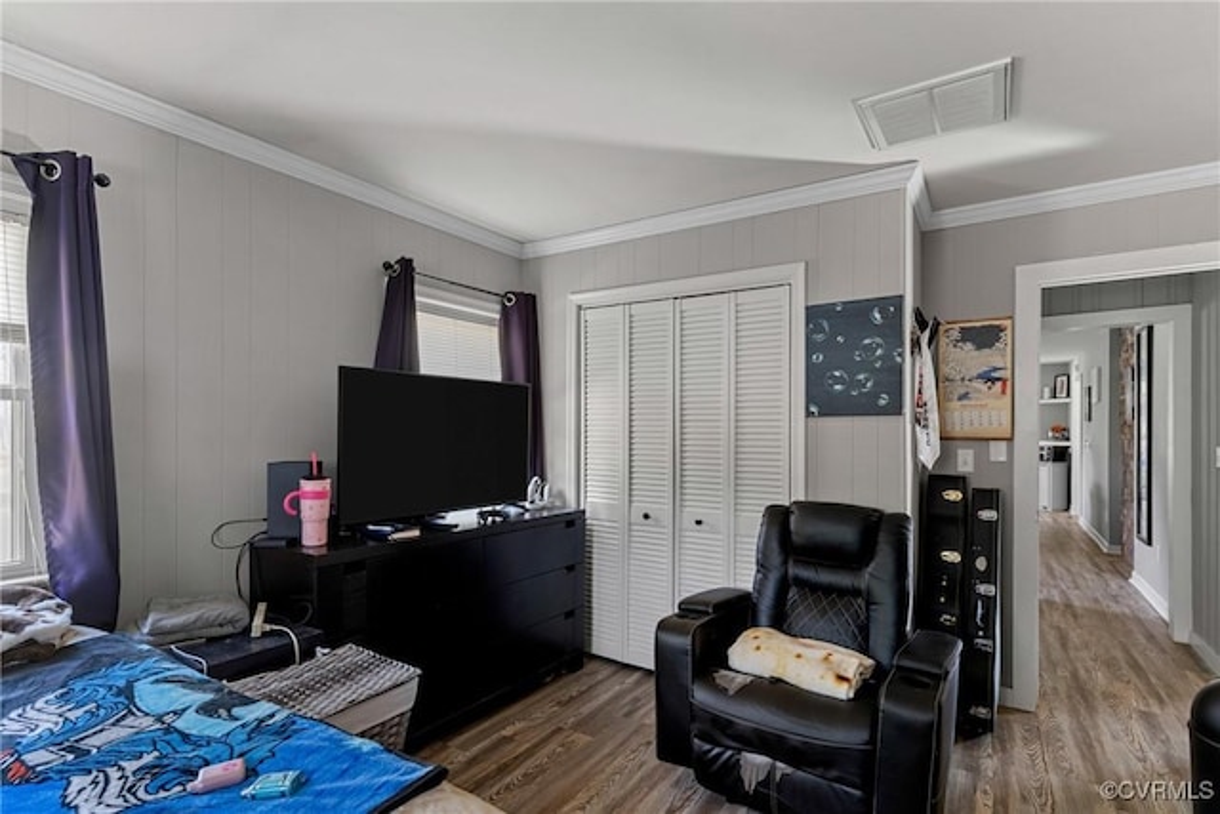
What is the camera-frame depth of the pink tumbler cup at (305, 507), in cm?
248.4
